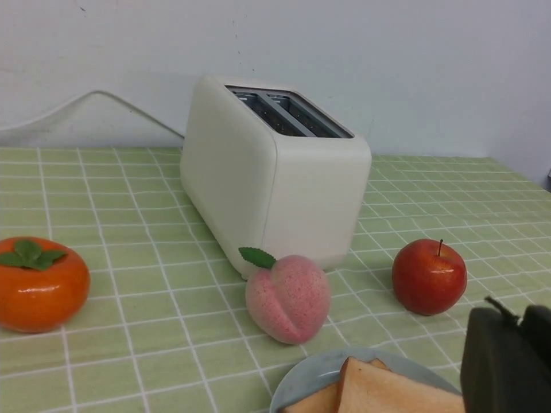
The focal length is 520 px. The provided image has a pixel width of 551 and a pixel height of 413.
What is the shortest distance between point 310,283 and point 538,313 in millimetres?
343

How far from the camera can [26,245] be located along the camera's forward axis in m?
0.426

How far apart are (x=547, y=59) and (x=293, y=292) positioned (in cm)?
92.0

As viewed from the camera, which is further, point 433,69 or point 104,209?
point 433,69

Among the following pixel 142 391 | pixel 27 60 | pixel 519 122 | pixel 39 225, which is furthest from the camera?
pixel 519 122

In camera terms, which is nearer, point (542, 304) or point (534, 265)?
point (542, 304)

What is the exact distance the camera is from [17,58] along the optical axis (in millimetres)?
672

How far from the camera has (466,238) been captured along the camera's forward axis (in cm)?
75.4

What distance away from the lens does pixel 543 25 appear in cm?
100.8

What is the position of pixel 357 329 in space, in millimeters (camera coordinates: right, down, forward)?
(82, 122, 509)

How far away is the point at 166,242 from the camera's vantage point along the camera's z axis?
1.874 feet

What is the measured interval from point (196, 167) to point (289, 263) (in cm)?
20.7

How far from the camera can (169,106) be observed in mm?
784

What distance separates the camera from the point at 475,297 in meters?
0.611

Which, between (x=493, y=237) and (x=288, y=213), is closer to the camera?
(x=288, y=213)

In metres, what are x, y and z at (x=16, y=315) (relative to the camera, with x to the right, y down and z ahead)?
(-0.189, 0.080, 0.394)

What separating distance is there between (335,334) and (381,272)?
0.145m

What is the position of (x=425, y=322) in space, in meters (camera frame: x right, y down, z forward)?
(0.160, 0.124, 0.545)

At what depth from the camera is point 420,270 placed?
0.521m

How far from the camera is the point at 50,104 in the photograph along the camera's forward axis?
71.6cm

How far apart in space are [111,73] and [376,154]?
1.663 ft

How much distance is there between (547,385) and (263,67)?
0.772m

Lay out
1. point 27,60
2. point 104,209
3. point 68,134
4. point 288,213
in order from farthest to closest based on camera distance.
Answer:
1. point 68,134
2. point 27,60
3. point 104,209
4. point 288,213
